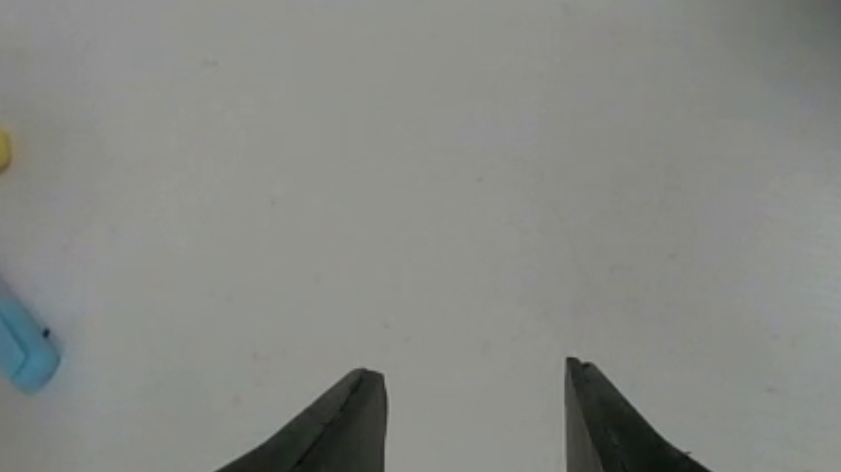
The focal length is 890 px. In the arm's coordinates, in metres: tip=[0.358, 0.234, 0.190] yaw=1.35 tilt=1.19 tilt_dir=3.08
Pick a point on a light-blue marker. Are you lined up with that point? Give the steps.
Light-blue marker: at (23, 354)
Where the gripper would land if it went straight down: (680, 454)
Error right in the image ≈ -0.289 m
Error up in the image ≈ 0.054 m
Image right, in the arm's axes = (cos(yaw), sin(yaw)) = (cos(1.35), sin(1.35)) = (0.219, 0.976)
Image up, in the arm's axes = (-sin(yaw), cos(yaw)) = (-0.976, 0.219)
Move = error right × image right + error up × image up = -0.289 × (0.219, 0.976) + 0.054 × (-0.976, 0.219) = (-0.116, -0.270) m
Goal = tip + move = (0.358, 0.234) + (-0.116, -0.270) = (0.242, -0.036) m
Length of the move = √((-0.116)² + (-0.270)²) = 0.294 m
Lined up (within 0.02 m)? 0.294 ≥ 0.02, so no
